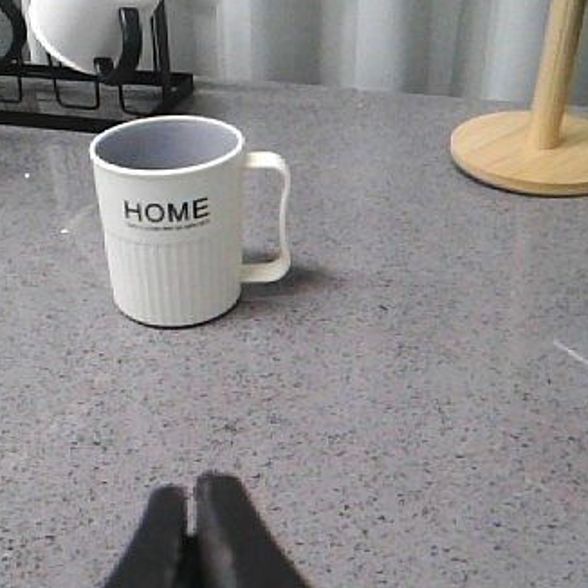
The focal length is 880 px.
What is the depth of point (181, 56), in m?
0.840
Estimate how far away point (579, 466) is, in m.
0.365
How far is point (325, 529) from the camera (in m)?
0.346
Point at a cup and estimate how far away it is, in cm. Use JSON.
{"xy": [175, 219], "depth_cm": 43.1}
